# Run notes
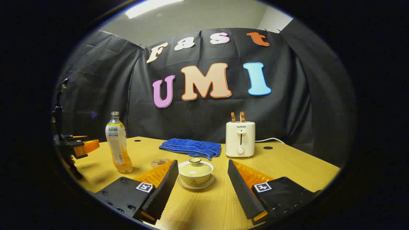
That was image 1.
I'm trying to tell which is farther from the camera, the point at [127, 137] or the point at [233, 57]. The point at [127, 137], I'd say.
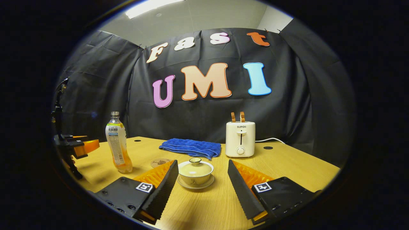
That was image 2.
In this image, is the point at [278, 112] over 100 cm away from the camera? no
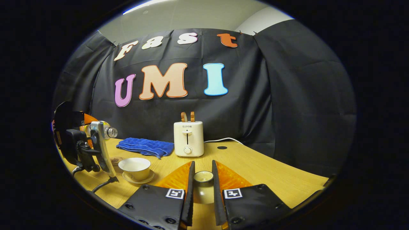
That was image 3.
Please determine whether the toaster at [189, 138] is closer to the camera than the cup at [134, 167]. no
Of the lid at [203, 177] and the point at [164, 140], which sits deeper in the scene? The point at [164, 140], I'd say.
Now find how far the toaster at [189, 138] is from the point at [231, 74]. Looks like 63.7 cm.
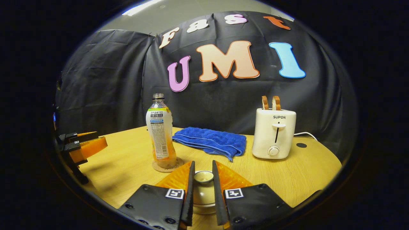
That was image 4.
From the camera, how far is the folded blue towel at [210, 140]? About 39.4 cm.
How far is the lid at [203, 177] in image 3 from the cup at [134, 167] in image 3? I'd say 21.4 cm.
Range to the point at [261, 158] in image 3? Approximately 33.9 cm.
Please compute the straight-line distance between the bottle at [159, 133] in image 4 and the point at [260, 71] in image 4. ~61.8 cm
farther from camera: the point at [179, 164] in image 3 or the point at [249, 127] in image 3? The point at [249, 127] in image 3 is deeper.
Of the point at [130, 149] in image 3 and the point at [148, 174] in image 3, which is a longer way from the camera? The point at [130, 149] in image 3 is the farther one.
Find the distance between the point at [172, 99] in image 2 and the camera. The point at [172, 99] in image 2 sits about 82.4 cm away.
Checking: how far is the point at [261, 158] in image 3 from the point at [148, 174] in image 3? About 39.9 cm apart.
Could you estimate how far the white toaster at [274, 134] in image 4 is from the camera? It's 24.4 cm away.
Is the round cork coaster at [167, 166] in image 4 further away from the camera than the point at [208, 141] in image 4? no
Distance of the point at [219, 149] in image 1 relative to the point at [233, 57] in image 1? Roughly 82.5 cm.
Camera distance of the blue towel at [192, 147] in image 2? 49.3 cm or so.
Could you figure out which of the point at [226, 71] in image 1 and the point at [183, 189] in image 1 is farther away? That's the point at [226, 71] in image 1.
